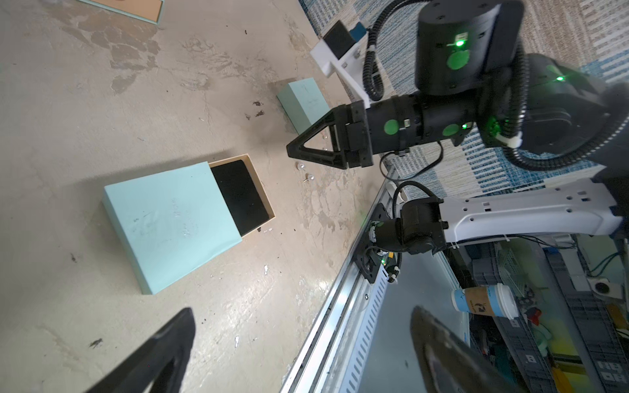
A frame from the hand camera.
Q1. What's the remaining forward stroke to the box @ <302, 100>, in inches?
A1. 14.2 inches.

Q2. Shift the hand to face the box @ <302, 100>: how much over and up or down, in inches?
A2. Left by 0.1 inches, then up by 1.7 inches.

